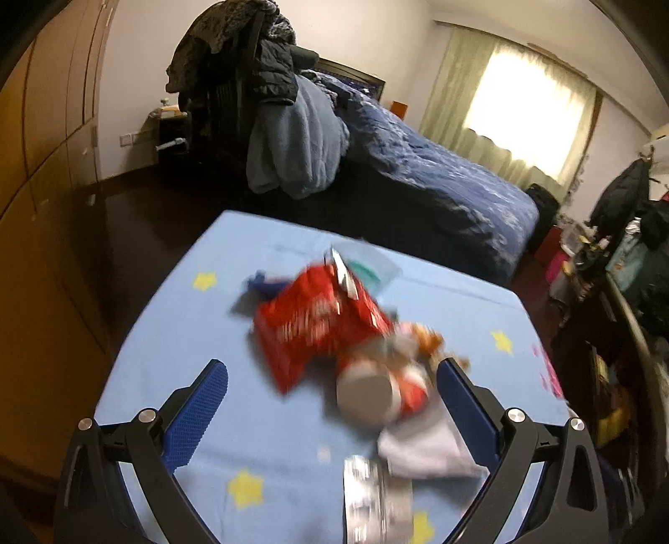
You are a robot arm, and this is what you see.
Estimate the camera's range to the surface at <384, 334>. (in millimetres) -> Looks like 199 millimetres.
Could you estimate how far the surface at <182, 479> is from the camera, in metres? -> The camera is 0.119 metres from the surface at <182, 479>.
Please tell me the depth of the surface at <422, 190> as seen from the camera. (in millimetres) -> 660 millimetres from the camera.
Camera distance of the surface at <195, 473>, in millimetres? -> It's roughly 126 millimetres from the lens.
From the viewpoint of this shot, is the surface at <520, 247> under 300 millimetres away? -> nope
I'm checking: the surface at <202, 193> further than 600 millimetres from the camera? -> yep
